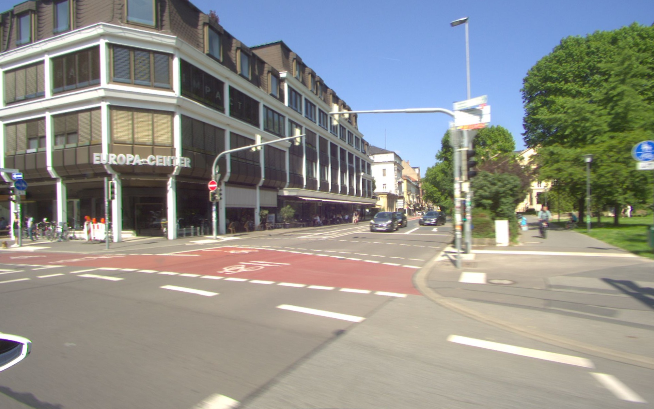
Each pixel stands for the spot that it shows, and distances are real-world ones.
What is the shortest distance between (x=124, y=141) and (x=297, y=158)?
18755 mm

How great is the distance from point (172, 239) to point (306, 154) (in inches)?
790

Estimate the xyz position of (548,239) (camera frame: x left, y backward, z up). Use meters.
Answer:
(-11.61, -17.55, -1.43)

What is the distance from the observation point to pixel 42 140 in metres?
20.6

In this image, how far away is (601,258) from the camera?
10356 mm

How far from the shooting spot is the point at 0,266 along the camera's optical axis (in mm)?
9971

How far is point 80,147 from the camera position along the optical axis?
1918 cm

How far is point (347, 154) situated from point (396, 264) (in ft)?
139

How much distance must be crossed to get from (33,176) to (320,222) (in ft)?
84.4

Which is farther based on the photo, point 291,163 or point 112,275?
point 291,163

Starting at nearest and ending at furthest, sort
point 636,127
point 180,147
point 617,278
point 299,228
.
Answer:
point 617,278
point 180,147
point 636,127
point 299,228

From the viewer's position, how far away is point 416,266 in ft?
32.8

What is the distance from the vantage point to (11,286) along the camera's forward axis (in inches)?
273

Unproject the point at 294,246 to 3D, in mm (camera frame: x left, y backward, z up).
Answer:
(1506, -15113, -1536)

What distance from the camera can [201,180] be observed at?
22.3m

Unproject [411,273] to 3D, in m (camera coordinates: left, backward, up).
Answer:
(-2.20, -8.77, -1.58)

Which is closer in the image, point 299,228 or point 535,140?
point 299,228

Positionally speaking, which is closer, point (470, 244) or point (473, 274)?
point (473, 274)

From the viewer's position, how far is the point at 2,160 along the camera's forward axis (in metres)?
21.6

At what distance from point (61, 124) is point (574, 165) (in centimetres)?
3305

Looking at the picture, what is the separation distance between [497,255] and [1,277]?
14219 mm

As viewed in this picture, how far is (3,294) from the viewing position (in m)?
6.14

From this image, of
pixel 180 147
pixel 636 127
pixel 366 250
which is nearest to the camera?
pixel 366 250
